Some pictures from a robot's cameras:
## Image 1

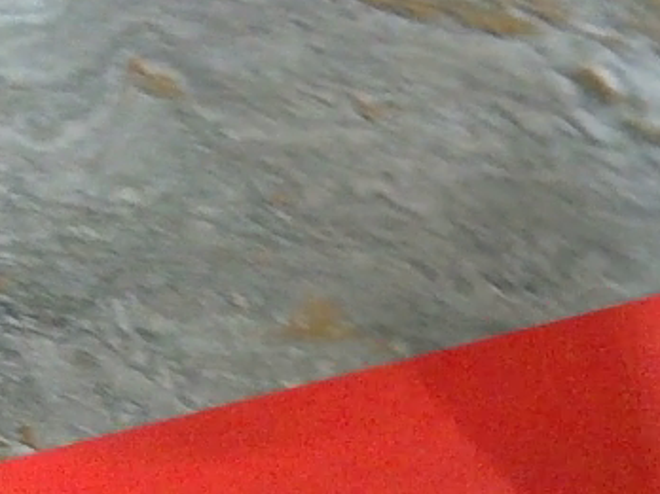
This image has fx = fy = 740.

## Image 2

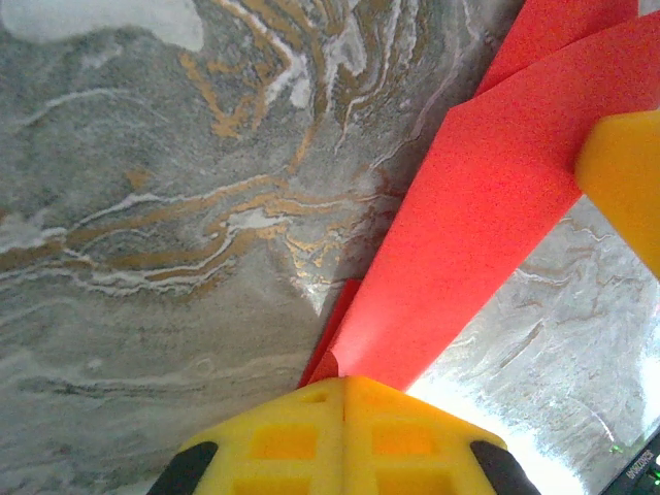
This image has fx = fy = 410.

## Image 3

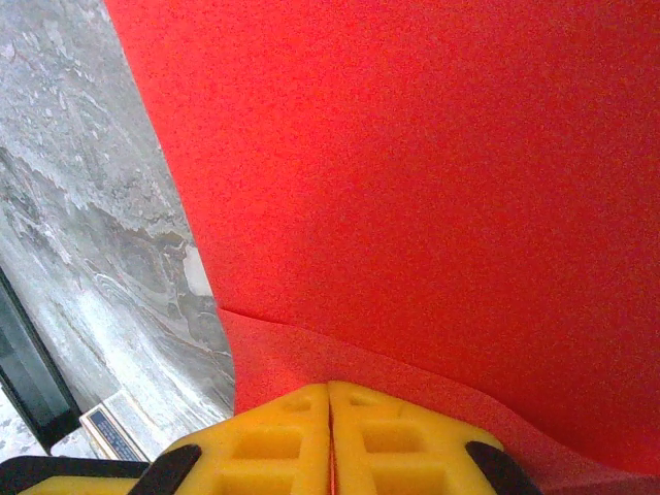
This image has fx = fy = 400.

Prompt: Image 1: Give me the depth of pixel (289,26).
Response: 95 millimeters.

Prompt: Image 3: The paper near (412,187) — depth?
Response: 57 millimeters.

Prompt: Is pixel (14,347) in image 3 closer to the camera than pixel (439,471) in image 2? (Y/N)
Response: N.

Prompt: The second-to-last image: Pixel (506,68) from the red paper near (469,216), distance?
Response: 32 millimeters.

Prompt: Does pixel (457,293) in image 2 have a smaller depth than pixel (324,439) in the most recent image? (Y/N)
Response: N.

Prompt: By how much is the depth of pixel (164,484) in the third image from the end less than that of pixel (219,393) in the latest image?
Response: 33 millimeters.

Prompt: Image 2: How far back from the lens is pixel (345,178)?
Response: 75 millimeters.

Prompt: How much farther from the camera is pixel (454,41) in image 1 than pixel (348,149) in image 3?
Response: 27 millimeters.

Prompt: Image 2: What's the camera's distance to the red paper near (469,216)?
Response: 90 millimeters.

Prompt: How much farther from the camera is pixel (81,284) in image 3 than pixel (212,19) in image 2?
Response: 150 millimeters.

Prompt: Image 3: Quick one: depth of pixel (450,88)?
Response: 49 millimeters.

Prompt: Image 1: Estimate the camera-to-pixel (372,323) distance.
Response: 96 millimeters.

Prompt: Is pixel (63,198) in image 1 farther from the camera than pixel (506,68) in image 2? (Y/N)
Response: Y.

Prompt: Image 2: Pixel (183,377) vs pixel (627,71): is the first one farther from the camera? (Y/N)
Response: N.

